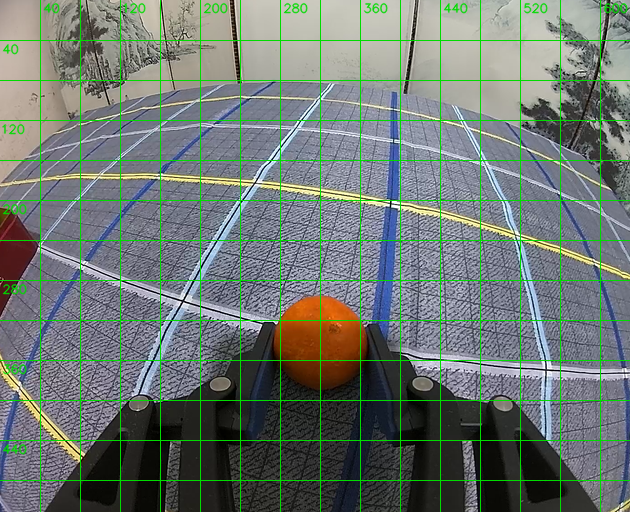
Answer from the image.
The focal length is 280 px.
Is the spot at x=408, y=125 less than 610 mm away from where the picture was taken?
yes
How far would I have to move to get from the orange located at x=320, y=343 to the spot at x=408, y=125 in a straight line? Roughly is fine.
About 292 mm apart.
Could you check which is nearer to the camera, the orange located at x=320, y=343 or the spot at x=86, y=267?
Pretty sure it's the orange located at x=320, y=343.
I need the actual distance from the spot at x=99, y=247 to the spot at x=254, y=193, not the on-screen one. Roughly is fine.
They're about 131 mm apart.
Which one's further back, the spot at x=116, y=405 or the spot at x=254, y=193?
I think the spot at x=254, y=193.
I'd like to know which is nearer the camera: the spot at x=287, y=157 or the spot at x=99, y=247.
The spot at x=99, y=247, it seems.
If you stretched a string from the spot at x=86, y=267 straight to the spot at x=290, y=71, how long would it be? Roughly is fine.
roughly 752 mm
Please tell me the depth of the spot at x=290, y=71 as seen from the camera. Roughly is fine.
It's about 669 mm away.
